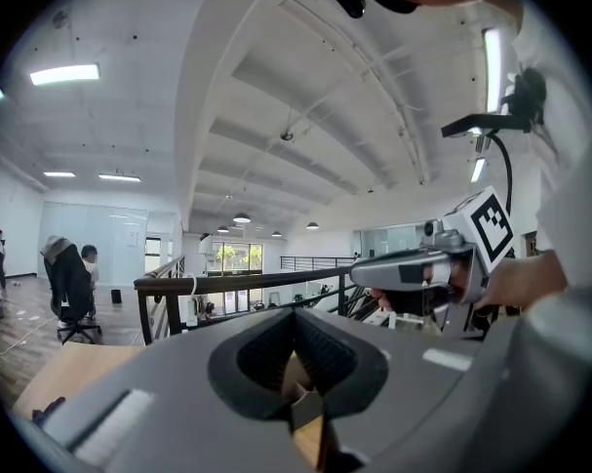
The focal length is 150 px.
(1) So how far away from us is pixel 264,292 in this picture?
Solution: 610.8 cm
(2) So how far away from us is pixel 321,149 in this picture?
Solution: 311.4 cm
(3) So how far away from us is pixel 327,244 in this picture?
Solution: 589.2 cm
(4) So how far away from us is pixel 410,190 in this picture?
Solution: 399.9 cm
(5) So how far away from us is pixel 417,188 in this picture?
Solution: 381.7 cm
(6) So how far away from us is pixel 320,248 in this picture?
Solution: 596.5 cm
